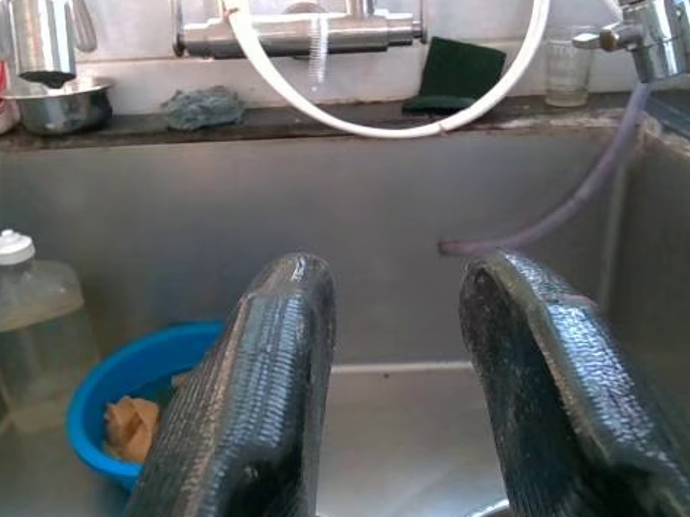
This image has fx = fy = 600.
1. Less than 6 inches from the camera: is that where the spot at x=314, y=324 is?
Yes.
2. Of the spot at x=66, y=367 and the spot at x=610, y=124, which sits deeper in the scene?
spot at x=66, y=367
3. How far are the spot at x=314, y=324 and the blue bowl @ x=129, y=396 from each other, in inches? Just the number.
18
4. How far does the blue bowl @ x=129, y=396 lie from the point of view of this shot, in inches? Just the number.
19
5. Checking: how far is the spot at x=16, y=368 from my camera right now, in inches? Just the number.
19
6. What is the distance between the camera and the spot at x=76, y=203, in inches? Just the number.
19
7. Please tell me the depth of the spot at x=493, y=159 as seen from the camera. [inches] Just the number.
18
